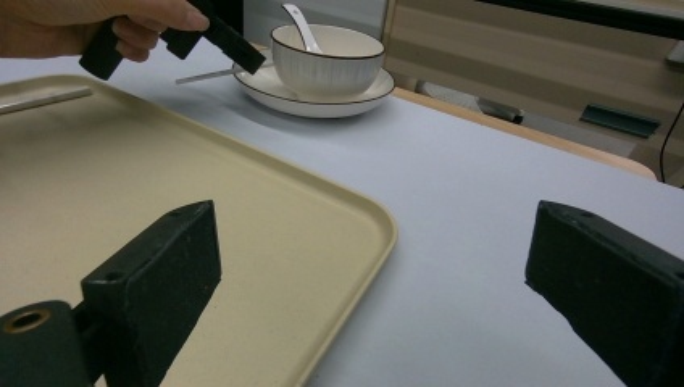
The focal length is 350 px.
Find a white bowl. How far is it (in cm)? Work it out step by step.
Location: (333, 74)
Opposite edges: (275, 62), (381, 62)
Size in the image = 381 - 275 = 106 px
True size: about 10.0 cm
Depth = focal length * true size / size in the image = 350 * 10.0 / 106 = 33.0 cm
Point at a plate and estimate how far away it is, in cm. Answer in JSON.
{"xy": [341, 107], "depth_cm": 32.9}
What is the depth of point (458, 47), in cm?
129.3
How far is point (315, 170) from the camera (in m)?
0.288
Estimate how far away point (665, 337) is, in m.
0.062
